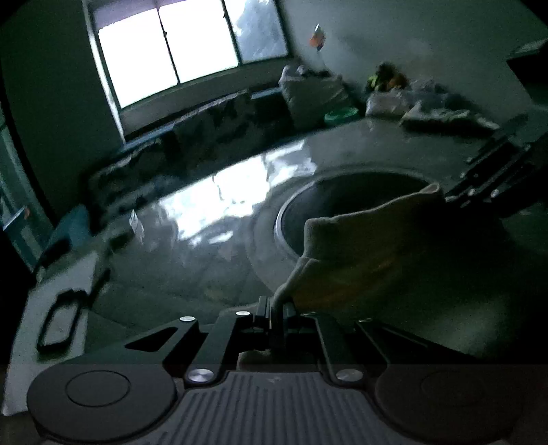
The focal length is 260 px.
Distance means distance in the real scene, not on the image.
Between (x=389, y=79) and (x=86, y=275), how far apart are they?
2240 mm

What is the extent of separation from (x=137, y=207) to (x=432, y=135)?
1.467 meters

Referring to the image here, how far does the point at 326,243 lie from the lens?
0.161 meters

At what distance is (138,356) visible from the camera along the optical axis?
61 mm

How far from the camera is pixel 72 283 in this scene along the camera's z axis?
31.8 cm

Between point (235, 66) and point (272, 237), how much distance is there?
2722 mm

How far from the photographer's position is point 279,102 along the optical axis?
70.60 inches

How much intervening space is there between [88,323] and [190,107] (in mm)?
2044

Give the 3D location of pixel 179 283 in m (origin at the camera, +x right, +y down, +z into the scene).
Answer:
(-0.107, 0.047, 0.264)

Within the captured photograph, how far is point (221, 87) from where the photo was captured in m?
2.146

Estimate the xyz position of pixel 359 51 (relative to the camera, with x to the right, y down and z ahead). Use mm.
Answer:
(736, -1660, 1678)

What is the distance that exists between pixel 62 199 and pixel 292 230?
1950 millimetres

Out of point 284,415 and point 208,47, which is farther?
point 208,47

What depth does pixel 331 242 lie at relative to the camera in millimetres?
160

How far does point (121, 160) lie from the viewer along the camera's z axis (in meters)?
1.423

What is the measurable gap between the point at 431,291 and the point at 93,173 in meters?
1.929

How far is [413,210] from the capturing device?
15.7cm

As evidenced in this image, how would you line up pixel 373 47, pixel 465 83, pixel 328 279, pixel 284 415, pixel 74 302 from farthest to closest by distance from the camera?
pixel 373 47
pixel 465 83
pixel 74 302
pixel 328 279
pixel 284 415

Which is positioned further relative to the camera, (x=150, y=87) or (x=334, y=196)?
(x=150, y=87)

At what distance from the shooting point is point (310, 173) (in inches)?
16.34

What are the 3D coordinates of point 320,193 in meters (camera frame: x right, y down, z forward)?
(0.064, -0.067, 0.353)

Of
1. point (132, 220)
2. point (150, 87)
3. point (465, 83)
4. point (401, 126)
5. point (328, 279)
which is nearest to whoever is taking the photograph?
point (328, 279)

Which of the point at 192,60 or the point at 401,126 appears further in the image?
the point at 192,60
